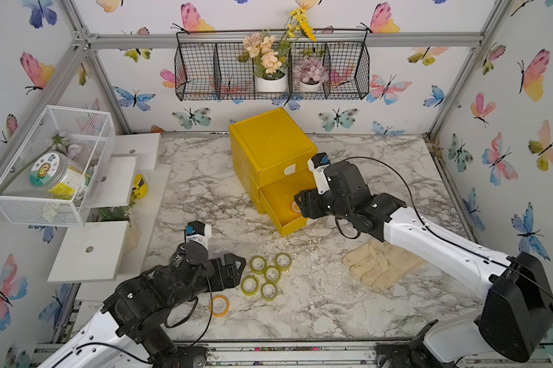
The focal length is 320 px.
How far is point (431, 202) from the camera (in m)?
1.04
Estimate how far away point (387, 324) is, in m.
0.81
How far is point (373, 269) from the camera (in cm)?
89.9
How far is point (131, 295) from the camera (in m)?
0.51
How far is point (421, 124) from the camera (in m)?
1.23
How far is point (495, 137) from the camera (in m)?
0.94
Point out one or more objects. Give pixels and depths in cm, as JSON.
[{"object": "yellow toy on shelf", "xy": [140, 184], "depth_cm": 99.2}, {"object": "white stepped shelf", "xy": [139, 186], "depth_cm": 99.7}, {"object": "beige work glove", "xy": [379, 266], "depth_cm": 90.0}, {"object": "green tape roll front", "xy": [269, 290], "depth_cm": 86.4}]
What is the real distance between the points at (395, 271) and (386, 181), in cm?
32.0
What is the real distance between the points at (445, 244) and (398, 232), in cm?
7.3
